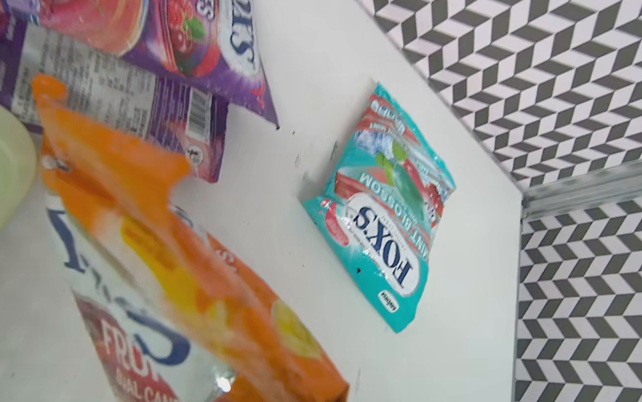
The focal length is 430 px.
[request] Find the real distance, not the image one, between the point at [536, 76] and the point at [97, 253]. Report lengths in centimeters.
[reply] 51.3
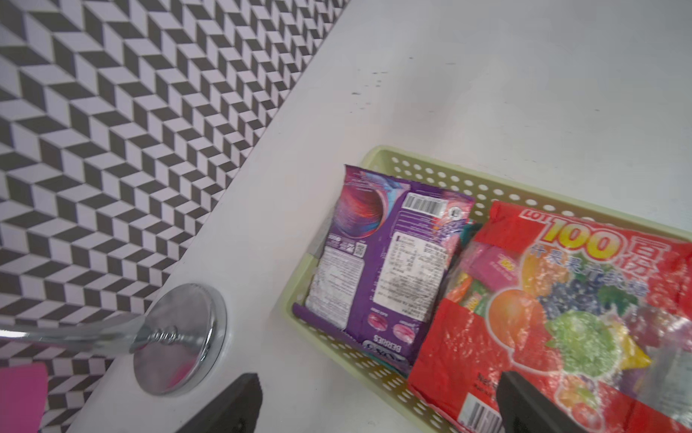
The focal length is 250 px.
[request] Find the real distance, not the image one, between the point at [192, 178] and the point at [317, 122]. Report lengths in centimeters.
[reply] 25.0
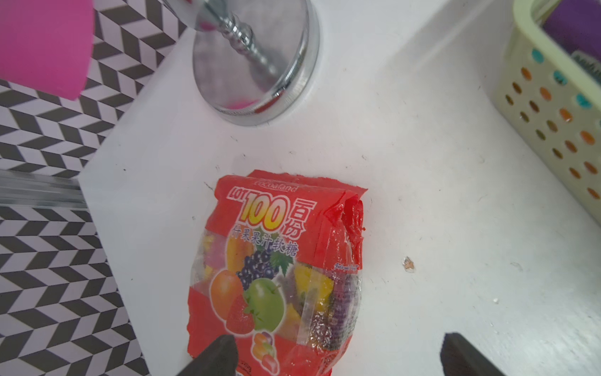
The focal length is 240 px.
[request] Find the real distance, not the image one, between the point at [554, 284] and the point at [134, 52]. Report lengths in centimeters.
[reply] 51.1
